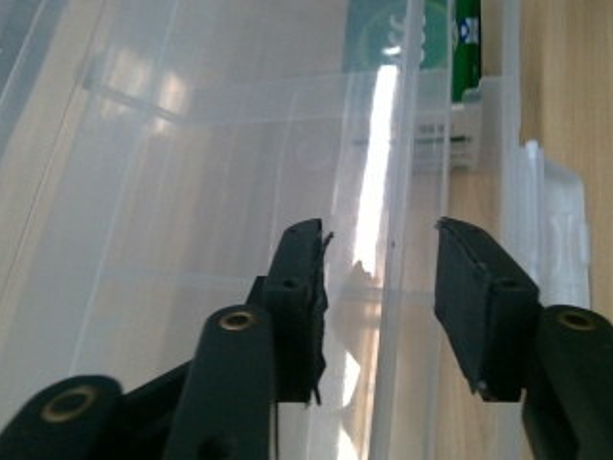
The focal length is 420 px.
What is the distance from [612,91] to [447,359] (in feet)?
0.65

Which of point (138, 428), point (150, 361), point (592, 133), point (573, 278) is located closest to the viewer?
point (138, 428)

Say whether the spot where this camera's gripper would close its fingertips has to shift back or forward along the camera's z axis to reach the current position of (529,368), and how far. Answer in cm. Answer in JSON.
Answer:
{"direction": "back", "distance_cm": 4.2}

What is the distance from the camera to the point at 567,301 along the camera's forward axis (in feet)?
0.58

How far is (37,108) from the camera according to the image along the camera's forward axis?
0.46 m

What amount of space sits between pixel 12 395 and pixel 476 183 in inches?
15.61

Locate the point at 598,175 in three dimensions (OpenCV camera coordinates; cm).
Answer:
(17.6, -3.3, 23.6)

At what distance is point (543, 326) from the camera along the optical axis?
0.223 ft

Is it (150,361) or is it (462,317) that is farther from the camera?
(150,361)

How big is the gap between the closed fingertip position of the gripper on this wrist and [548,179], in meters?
0.12

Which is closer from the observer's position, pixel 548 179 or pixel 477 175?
pixel 548 179

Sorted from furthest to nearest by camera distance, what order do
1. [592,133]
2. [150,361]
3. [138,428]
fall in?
[150,361] → [592,133] → [138,428]

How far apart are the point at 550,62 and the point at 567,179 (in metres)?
0.13

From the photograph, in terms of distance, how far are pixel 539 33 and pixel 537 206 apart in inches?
7.37

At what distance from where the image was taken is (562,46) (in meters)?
0.27

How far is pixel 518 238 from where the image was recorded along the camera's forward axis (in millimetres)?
155

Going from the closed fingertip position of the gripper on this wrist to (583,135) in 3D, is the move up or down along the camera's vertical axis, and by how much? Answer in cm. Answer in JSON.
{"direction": "up", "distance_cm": 6.7}

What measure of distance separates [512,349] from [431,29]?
0.654 feet

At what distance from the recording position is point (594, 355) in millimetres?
59

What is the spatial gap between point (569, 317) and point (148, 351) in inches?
11.77

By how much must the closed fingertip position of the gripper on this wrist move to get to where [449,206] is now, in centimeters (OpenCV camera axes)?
(7.5, -2.3, 15.1)

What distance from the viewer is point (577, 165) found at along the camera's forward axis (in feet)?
0.79

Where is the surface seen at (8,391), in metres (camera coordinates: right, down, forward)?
(-0.243, 0.133, 0.358)

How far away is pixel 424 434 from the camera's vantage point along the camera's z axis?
0.23 metres

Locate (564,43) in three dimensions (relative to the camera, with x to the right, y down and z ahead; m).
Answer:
(0.174, -0.127, 0.267)

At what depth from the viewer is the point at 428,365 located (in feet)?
0.80

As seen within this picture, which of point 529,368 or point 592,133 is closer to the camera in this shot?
point 529,368
